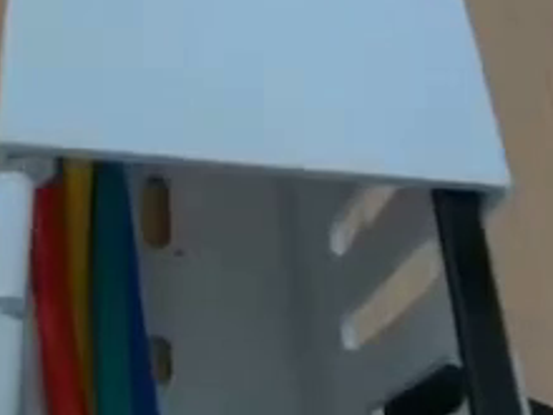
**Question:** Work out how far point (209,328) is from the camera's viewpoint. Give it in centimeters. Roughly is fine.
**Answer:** 12

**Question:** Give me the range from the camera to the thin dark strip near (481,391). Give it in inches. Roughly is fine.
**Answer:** 3

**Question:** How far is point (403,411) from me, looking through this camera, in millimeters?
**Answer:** 95

